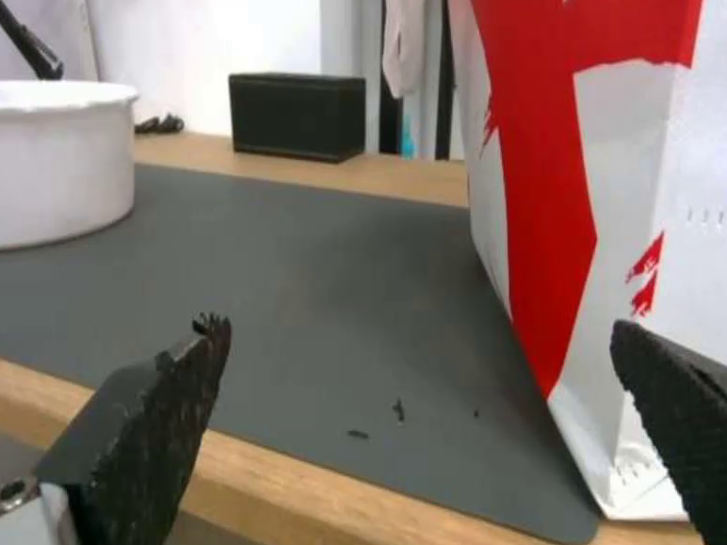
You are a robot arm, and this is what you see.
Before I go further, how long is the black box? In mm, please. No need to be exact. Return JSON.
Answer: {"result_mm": 226}
